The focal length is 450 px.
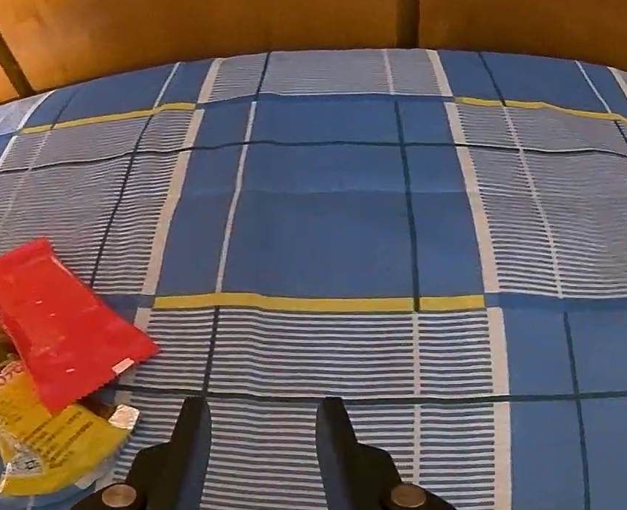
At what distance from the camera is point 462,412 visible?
174 millimetres

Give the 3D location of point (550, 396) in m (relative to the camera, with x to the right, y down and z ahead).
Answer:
(0.107, 0.060, 0.173)

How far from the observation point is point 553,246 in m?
0.215

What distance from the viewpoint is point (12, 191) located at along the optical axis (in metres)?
0.275

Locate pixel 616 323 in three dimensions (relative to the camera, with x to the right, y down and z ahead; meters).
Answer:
(0.155, 0.031, 0.189)

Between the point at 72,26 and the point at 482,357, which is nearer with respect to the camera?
the point at 482,357

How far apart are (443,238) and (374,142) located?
78 millimetres

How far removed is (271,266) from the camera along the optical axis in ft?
0.724

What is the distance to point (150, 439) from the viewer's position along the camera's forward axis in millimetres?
174

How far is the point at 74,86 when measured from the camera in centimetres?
35.2

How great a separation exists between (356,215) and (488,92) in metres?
0.151

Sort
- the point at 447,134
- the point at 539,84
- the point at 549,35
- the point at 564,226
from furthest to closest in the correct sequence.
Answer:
the point at 549,35
the point at 539,84
the point at 447,134
the point at 564,226

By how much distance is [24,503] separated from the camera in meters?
0.153

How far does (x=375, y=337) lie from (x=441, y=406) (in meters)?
0.043

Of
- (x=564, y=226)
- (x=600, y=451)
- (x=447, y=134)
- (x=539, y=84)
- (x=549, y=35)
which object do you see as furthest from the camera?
(x=549, y=35)

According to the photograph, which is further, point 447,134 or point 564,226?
point 447,134

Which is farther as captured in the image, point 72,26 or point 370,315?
point 72,26

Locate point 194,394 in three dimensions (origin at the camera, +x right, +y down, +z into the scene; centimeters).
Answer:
(-5.1, 6.1, 18.5)

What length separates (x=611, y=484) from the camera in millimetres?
147

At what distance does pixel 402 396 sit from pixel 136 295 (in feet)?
0.457

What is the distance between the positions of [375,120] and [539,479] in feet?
0.727

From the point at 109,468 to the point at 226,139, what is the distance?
0.203 metres

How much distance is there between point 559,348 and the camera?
0.608 ft
